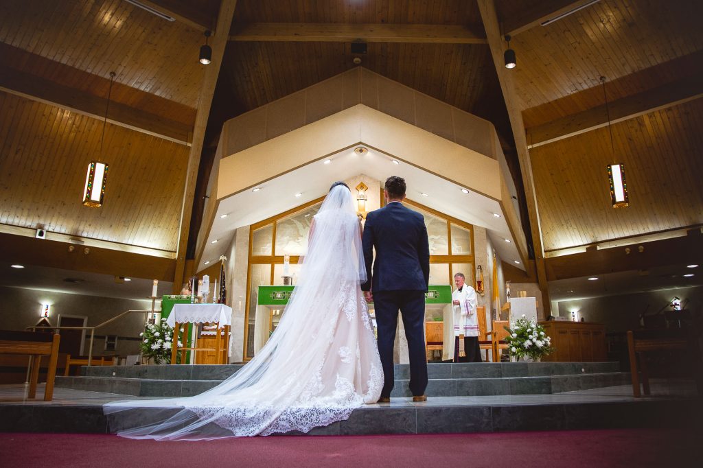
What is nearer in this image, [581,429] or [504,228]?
[581,429]

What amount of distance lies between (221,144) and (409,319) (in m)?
7.65

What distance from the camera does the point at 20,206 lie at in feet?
34.7

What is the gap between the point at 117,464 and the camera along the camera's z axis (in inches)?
94.9

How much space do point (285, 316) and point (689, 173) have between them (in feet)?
32.1

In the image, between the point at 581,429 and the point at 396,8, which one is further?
the point at 396,8

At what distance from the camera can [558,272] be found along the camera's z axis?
1253 cm

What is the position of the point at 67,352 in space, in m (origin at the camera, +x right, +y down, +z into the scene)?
(-8.88, 3.70, 15.89)

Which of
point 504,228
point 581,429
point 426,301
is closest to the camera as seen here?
point 581,429

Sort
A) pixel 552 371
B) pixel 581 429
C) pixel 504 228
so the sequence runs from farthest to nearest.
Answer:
1. pixel 504 228
2. pixel 552 371
3. pixel 581 429

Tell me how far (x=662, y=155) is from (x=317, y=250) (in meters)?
8.99

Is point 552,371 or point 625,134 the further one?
point 625,134

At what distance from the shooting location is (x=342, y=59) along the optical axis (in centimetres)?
1105

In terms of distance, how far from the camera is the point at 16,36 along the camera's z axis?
8.74 meters

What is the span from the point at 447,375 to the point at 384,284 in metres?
2.95

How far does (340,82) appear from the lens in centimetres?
1025

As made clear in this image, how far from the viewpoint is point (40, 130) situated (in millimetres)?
9883

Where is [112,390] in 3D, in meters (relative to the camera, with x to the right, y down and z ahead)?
(-3.02, 1.98, 6.41)

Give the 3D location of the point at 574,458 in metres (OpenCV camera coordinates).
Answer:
(1.09, 1.10, 2.48)

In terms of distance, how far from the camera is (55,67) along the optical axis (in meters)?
9.47

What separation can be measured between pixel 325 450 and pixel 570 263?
433 inches

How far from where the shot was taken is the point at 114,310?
1705 cm

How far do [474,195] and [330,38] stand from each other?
13.6 feet
